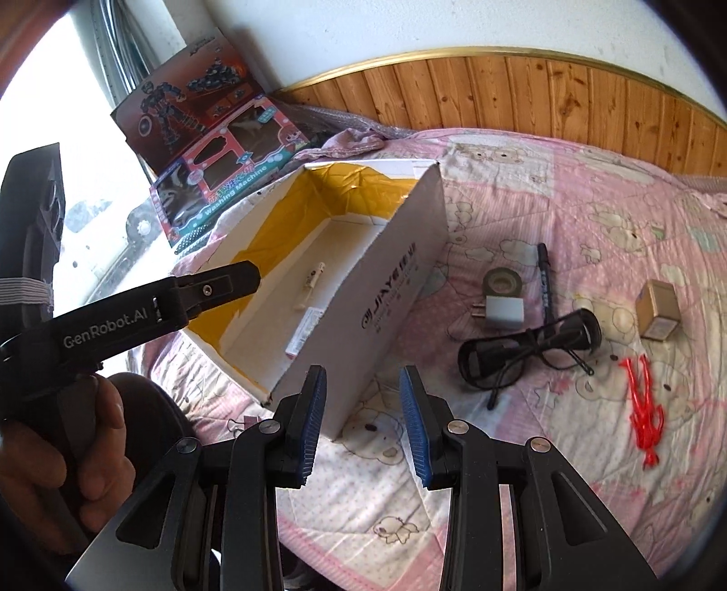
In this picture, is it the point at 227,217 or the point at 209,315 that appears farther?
the point at 227,217

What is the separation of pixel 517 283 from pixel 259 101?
85.9 centimetres

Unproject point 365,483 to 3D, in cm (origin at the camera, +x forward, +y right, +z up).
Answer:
(21.6, 0.5, -16.6)

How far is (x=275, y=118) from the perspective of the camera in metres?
0.661

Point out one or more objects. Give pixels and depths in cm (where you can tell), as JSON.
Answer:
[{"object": "black marker", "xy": [544, 277], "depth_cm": 27.3}, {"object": "small brown box", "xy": [658, 309]}, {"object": "white box", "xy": [395, 272], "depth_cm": 26.1}, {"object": "white plug", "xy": [502, 313], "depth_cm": 26.0}, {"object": "small syringe", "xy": [311, 283], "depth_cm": 39.0}, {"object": "tape roll", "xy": [502, 282], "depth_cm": 29.6}]

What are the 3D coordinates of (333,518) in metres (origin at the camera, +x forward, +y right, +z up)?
(0.200, -0.025, -0.200)

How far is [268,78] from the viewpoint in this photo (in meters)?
0.678

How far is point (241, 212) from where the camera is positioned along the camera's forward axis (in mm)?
599

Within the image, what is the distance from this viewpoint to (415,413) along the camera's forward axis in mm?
90

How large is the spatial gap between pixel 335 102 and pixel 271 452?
0.868 meters

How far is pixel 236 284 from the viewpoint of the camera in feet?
0.448

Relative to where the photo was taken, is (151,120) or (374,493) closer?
(374,493)

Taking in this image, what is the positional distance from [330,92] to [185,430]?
86.0 centimetres

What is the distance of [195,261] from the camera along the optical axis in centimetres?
50.3

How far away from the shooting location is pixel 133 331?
71 mm

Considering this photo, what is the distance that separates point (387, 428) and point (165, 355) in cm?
42.5

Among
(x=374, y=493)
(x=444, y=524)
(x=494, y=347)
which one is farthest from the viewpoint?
(x=494, y=347)

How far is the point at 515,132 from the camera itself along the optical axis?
0.488 metres
